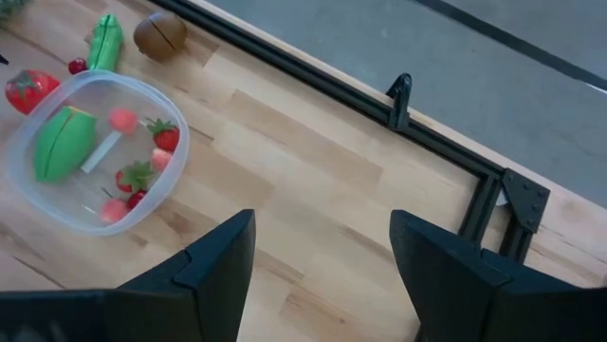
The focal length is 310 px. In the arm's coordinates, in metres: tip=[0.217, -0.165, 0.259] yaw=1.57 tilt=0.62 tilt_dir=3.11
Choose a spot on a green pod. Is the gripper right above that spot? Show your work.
Green pod: pixel (66, 137)
Going straight down, the gripper lands at: (305, 245)
Gap right in the picture ≈ -0.264 m
Gap up in the picture ≈ 0.112 m
Picture right, in the arm's axes = (cos(yaw), sin(yaw)) = (cos(1.57), sin(1.57)) = (0.001, 1.000)
Picture up, in the arm's axes = (-sin(yaw), cos(yaw)) = (-1.000, 0.001)
Move = gap right × picture right + gap up × picture up = -0.264 × (0.001, 1.000) + 0.112 × (-1.000, 0.001) = (-0.112, -0.264) m
New position = tip + move = (0.217, -0.165) + (-0.112, -0.264) = (0.105, -0.429) m
Length of the move = √((-0.112)² + (-0.264)²) = 0.287 m
Lined up (within 0.02 m)? 0.287 ≥ 0.02, so no
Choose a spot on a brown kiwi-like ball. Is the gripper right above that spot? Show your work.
Brown kiwi-like ball: pixel (161, 32)
Going straight down, the gripper lands at: (305, 245)
Gap right in the picture ≈ -0.179 m
Gap up in the picture ≈ 0.251 m
Picture right, in the arm's axes = (cos(yaw), sin(yaw)) = (cos(1.57), sin(1.57)) = (0.001, 1.000)
Picture up, in the arm's axes = (-sin(yaw), cos(yaw)) = (-1.000, 0.001)
Move = gap right × picture right + gap up × picture up = -0.179 × (0.001, 1.000) + 0.251 × (-1.000, 0.001) = (-0.251, -0.179) m
New position = tip + move = (0.217, -0.165) + (-0.251, -0.179) = (-0.034, -0.344) m
Length of the move = √((-0.251)² + (-0.179)²) = 0.308 m
Lined up (within 0.02 m)? 0.308 ≥ 0.02, so no
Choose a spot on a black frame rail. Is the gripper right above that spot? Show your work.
Black frame rail: pixel (527, 195)
Going straight down, the gripper lands at: (305, 245)
Gap right in the picture ≈ 0.269 m
Gap up in the picture ≈ 0.060 m
Picture right, in the arm's axes = (cos(yaw), sin(yaw)) = (cos(1.57), sin(1.57)) = (0.001, 1.000)
Picture up, in the arm's axes = (-sin(yaw), cos(yaw)) = (-1.000, 0.001)
Move = gap right × picture right + gap up × picture up = 0.269 × (0.001, 1.000) + 0.060 × (-1.000, 0.001) = (-0.060, 0.269) m
New position = tip + move = (0.217, -0.165) + (-0.060, 0.269) = (0.157, 0.104) m
Length of the move = √((-0.060)² + 0.269²) = 0.276 m
Lined up (within 0.02 m)? 0.276 ≥ 0.02, so no
